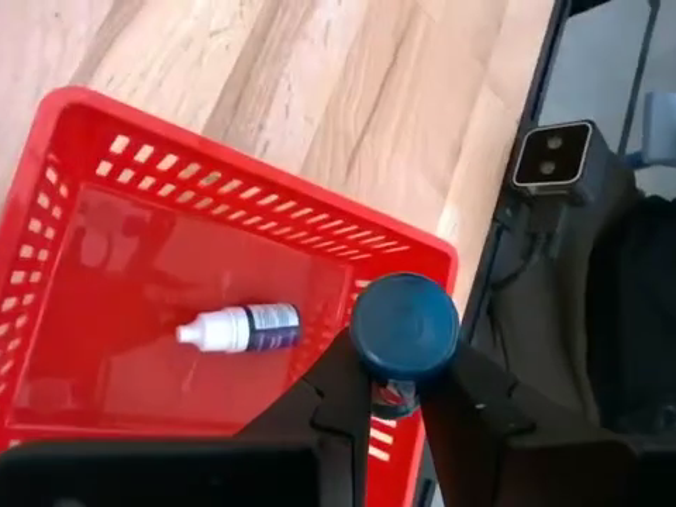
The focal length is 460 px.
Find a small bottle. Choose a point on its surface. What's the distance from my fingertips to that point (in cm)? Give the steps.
Where the fingertips would meet: pixel (391, 337), depth ≈ 11.0 cm
Small bottle: pixel (247, 328), depth ≈ 17.8 cm
Ahead = object depth - fingertip depth = 17.8 - 11.0 = 6.8 cm
Right of the fingertips ≈ -5.0 cm
Down from the fingertips ≈ 0.9 cm
Distance = √(ahead² + right² + down²) = √(6.8² + (-5.0)² + 0.9²) = 8.5 cm
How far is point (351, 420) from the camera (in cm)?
6.3
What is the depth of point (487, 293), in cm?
30.0
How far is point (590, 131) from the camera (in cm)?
26.6
